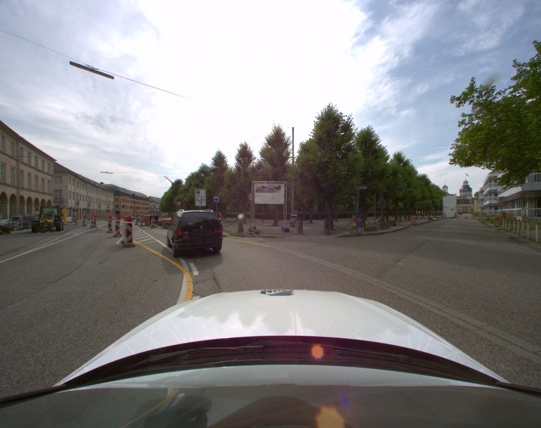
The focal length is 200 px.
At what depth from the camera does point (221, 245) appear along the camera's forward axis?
7.33 m

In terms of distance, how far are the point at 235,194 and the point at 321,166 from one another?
1484 cm

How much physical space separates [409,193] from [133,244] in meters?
32.8

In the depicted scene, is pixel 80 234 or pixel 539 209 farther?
pixel 539 209

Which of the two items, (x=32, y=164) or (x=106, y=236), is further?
(x=32, y=164)

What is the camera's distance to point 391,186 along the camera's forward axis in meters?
24.6

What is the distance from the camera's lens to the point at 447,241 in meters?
10.3

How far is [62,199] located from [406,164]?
3153 inches

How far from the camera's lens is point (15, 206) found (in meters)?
31.3

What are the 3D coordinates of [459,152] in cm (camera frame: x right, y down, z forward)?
(1155, -372, 1261)

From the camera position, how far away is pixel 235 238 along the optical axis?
1272cm

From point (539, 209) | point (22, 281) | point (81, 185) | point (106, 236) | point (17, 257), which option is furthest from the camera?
point (81, 185)

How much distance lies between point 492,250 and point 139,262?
13061 mm

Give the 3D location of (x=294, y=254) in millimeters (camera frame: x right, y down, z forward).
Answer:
(754, 1519, 7477)

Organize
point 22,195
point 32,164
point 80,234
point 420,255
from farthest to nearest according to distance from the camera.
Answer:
point 32,164 → point 22,195 → point 80,234 → point 420,255

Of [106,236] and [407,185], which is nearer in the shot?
[106,236]

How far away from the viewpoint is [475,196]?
56252 millimetres

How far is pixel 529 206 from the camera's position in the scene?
22078 millimetres

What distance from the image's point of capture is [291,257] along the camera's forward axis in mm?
6924

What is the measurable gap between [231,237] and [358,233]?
871cm

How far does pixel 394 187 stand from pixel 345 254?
2212 centimetres

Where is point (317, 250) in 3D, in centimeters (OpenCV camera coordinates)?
(178, 150, 828)

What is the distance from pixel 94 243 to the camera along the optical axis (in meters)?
11.8
